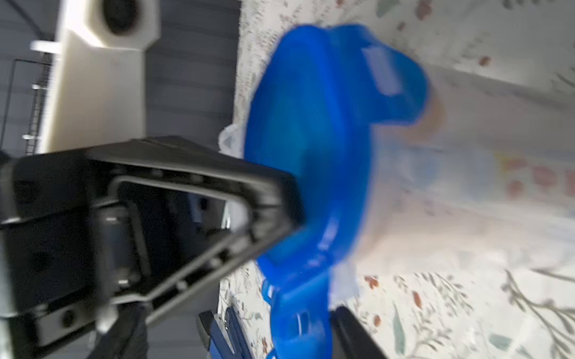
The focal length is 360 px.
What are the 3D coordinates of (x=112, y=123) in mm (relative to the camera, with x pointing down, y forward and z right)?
(-23, 149, -78)

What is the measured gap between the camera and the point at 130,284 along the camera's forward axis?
4.77 inches

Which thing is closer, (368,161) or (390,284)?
(368,161)

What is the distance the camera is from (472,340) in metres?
0.238

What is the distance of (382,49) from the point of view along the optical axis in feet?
0.349

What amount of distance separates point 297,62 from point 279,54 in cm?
1.4

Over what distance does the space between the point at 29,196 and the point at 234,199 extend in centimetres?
6.5

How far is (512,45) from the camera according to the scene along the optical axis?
0.695 feet

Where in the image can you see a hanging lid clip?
(291, 340)

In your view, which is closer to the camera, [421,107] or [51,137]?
[421,107]

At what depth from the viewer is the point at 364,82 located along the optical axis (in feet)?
0.325

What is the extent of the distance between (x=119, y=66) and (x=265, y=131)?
69 millimetres

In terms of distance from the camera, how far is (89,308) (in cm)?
12.8

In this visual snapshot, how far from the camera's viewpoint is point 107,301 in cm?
12.3

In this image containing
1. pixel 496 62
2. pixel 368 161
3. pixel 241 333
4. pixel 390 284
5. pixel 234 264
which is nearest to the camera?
pixel 368 161

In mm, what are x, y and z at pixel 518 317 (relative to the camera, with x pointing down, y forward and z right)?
(63, 213, 115)

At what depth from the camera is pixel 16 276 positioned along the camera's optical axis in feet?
0.355

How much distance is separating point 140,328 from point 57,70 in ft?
0.333
